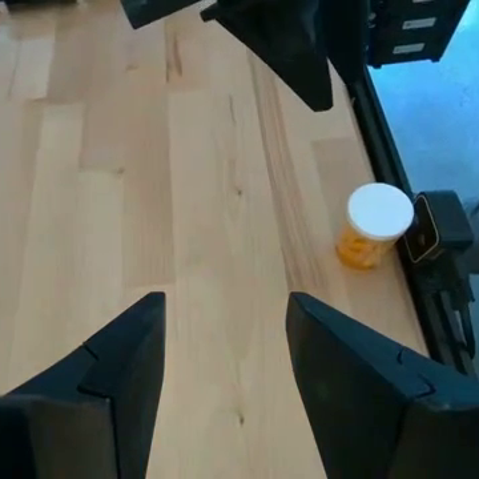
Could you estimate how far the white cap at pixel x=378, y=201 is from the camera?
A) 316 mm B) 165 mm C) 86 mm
A) 316 mm
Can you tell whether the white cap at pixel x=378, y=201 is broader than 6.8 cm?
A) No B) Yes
A) No
